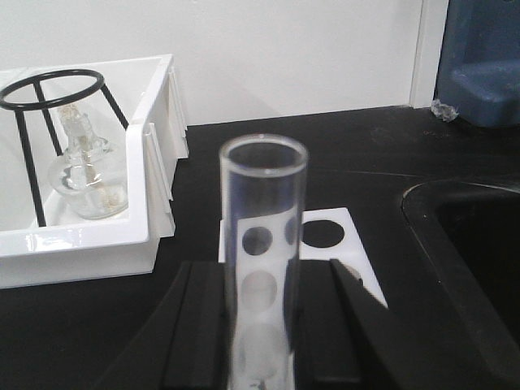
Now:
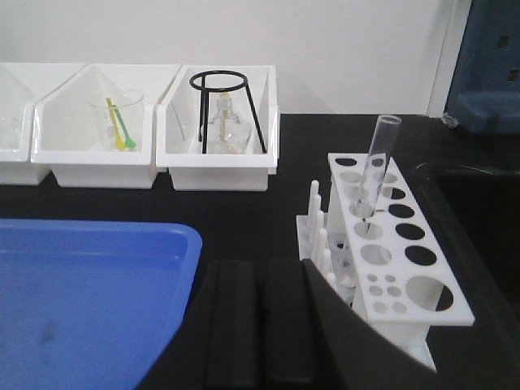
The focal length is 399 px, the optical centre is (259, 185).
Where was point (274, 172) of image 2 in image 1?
[169, 233]
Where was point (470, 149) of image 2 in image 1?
[482, 153]
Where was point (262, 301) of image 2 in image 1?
on the gripper
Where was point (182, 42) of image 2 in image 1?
[35, 34]
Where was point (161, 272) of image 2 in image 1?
out of view
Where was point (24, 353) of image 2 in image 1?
out of view
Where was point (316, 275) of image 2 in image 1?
on the gripper
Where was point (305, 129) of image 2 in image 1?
hidden
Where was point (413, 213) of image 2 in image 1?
out of view
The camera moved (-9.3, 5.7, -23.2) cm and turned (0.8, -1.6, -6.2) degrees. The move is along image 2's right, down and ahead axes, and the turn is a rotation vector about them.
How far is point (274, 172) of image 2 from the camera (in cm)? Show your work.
Match in image 1: (169, 233)
Lens distortion: small
With the camera's turn undone = (169, 233) rotated by (-0.8, 1.6, 6.2) degrees = (176, 229)
Disparity in x = 176 − 274 = -98 px
Pixels from centre = 176 − 259 = -83 px
Depth = (focal length × move right − pixels from centre × move ahead) / disparity = (399 × (-9.3) − (-83) × (-23.2)) / (-98) = (-3710.7 − 1925.6) / (-98) = -5636.3 / (-98) = 57.5 cm
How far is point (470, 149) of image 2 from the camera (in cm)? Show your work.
Match in image 1: (482, 153)
Lens distortion: small
With the camera's turn undone = (482, 153) rotated by (-0.8, 1.6, 6.2) degrees = (499, 183)
Disparity in y = 183 − 149 = 34 px
Pixels from centre = 183 − 185 = -2 px
Depth = (focal length × move down − pixels from centre × move ahead) / disparity = (399 × 5.7 − (-2) × (-23.2)) / 34 = (2274.3 − 46.4) / 34 = 2227.9 / 34 = 65.5 cm
